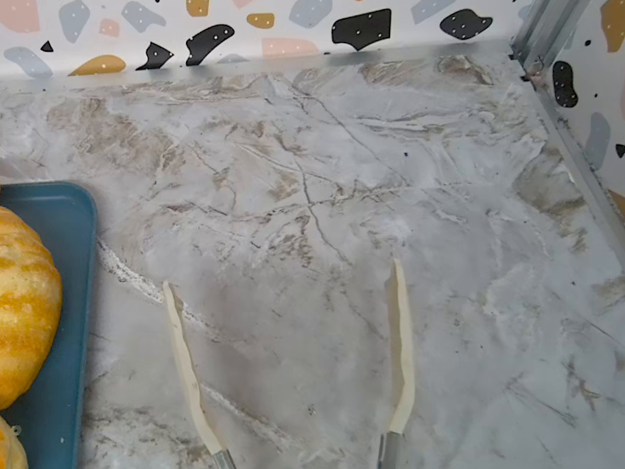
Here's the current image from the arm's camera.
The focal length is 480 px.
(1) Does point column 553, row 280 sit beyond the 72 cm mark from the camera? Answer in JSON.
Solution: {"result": false}
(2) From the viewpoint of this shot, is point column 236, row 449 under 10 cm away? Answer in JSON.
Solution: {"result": false}
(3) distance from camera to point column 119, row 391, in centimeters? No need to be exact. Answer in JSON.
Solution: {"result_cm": 28}
